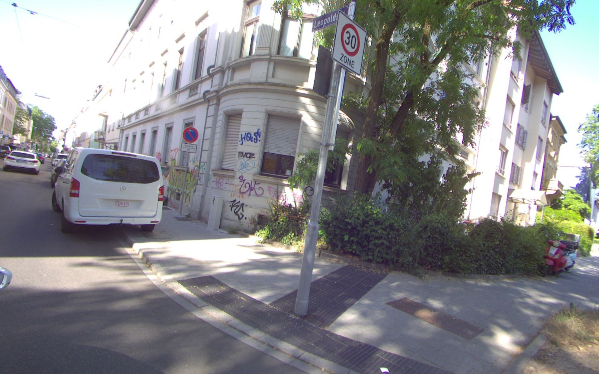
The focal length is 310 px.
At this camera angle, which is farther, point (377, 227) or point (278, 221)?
point (278, 221)

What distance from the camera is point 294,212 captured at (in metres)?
7.85

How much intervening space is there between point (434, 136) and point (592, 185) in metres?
52.8

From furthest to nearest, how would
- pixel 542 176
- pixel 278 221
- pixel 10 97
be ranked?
1. pixel 10 97
2. pixel 542 176
3. pixel 278 221

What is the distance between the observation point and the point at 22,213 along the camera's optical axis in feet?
27.2

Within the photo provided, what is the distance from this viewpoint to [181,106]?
1356 cm

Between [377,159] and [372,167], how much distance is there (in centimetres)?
103

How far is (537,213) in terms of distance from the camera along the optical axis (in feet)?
85.2

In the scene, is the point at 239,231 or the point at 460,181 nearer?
the point at 460,181

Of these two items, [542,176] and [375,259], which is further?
[542,176]

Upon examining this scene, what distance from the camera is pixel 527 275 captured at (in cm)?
959

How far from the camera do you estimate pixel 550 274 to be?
10451 mm

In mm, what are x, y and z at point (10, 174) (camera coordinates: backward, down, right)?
(-18787, -1212, -17750)

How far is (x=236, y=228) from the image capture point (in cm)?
907

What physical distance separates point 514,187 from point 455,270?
20.9 metres

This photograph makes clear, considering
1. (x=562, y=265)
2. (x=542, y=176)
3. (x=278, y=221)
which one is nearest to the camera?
(x=278, y=221)

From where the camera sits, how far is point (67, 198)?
6272mm

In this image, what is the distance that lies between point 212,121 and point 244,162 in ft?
8.37

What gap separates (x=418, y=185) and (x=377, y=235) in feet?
9.39

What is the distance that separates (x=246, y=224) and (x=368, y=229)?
3.77 metres

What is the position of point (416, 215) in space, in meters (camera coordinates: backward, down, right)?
(-10.25, 0.65, 3.84)

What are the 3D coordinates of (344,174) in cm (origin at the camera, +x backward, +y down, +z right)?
(-1000, -64, 141)

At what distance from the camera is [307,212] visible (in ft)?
29.9
